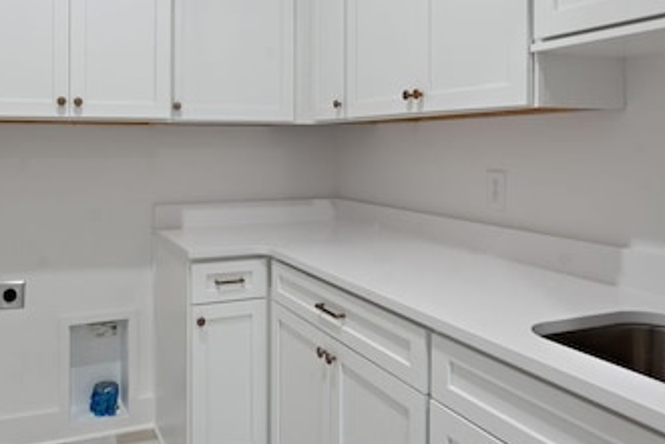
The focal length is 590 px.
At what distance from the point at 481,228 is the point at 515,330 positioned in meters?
0.86

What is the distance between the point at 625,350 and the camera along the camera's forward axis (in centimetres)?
143

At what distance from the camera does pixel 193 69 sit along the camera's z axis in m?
2.22

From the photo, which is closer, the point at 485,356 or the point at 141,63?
the point at 485,356

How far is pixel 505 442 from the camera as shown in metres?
1.17

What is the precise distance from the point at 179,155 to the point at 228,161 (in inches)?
9.0

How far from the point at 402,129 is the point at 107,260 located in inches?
54.1

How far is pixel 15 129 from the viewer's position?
224cm

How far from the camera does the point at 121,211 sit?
2.49 metres

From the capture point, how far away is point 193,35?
2.21 m

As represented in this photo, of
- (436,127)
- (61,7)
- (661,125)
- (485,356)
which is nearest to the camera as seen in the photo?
(485,356)

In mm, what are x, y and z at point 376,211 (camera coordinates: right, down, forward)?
(179, -51, 2606)

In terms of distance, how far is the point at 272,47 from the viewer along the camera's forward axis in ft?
7.75

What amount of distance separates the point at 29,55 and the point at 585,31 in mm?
1691

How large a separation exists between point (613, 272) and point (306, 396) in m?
0.95

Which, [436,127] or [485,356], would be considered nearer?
[485,356]

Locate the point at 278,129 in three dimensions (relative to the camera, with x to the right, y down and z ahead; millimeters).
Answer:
(-266, -445, 2788)

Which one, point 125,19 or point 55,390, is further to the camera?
point 55,390

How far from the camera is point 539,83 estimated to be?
4.69 ft

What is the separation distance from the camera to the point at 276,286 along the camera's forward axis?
2.09 metres

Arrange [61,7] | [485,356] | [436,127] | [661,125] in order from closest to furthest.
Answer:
[485,356] < [661,125] < [61,7] < [436,127]

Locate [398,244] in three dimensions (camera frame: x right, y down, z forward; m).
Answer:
(0.23, 0.07, 2.21)

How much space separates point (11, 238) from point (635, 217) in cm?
218
